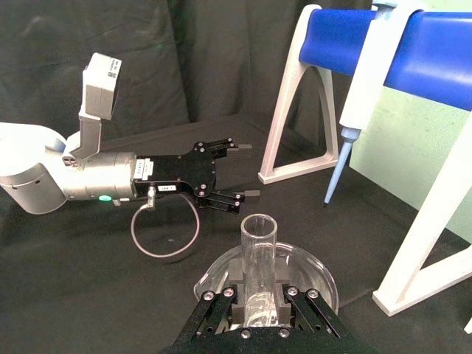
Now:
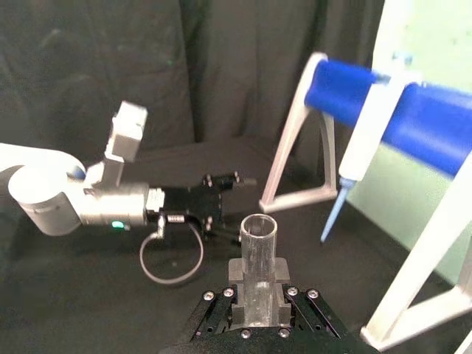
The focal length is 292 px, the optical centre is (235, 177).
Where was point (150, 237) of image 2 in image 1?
[141, 209]
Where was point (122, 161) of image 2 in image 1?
[98, 120]
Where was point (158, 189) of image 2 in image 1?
[147, 159]
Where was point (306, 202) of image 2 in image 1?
[307, 171]
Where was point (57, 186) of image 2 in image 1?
[34, 158]
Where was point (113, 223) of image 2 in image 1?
[101, 197]
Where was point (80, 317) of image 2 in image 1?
[73, 298]
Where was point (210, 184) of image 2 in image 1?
[202, 150]
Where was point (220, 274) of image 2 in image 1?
[219, 247]
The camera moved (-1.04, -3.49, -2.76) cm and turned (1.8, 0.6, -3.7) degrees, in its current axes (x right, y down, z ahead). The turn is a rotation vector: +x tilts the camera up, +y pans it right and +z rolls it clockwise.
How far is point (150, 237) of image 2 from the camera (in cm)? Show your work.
In image 1: (141, 209)
Lens distortion: small
Corrected for the turn = (141, 209) rotated by (-1.8, -0.6, 3.7) degrees = (135, 212)
Shift in y = 212 - 237 = -25 px
Pixels from centre = 212 - 177 = 35 px
Depth = (focal length * move down - pixels from centre * move ahead) / shift = (292 * (-3.49) - 35 * (-2.76)) / (-25) = (-1019.08 - (-96.6)) / (-25) = -922.48 / (-25) = 36.9 cm
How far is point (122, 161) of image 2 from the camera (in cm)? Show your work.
In image 1: (98, 120)
Lens distortion: small
Corrected for the turn = (98, 120) rotated by (-1.8, -0.6, 3.7) degrees = (99, 120)
Shift in y = 120 - 161 = -41 px
Pixels from centre = 120 - 177 = -57 px
Depth = (focal length * move down - pixels from centre * move ahead) / shift = (292 * (-3.49) - (-57) * (-2.76)) / (-41) = (-1019.08 - 157.32) / (-41) = -1176.4 / (-41) = 28.7 cm
